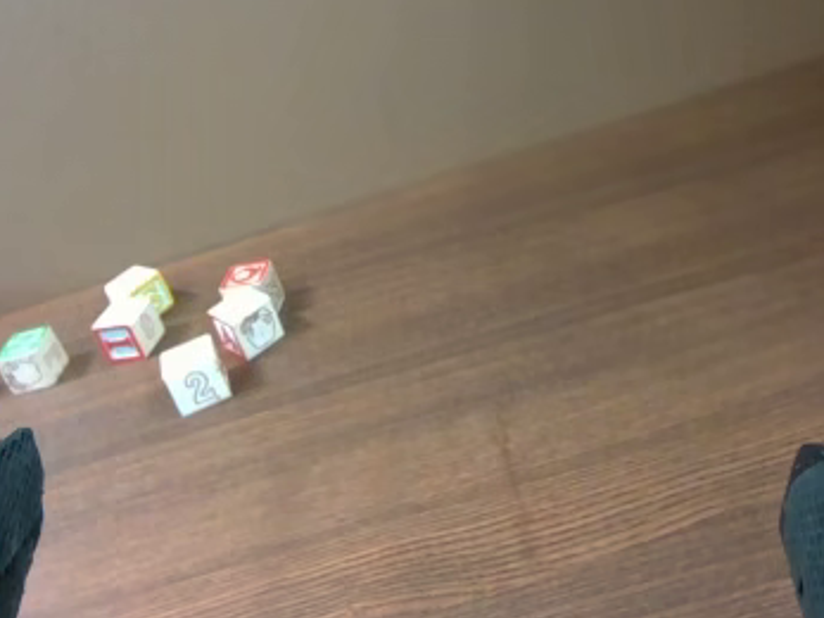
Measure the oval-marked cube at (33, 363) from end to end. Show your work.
True size ≈ 4.0 cm
Endpoints: (18, 333), (45, 386)
Apparent size = √((45 - 18)² + (386 - 333)²) = 59 px
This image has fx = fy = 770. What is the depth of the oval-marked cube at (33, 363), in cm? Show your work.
Distance from the camera = focal length · true size / apparent size = 770 · 4.0 / 59 = 52.2 cm
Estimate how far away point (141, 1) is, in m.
0.548
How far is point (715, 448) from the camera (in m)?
0.319
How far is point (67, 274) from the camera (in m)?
0.626
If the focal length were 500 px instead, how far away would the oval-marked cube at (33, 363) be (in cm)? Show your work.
Distance from the camera = focal length · true size / apparent size = 500 · 4.0 / 59 = 33.9 cm
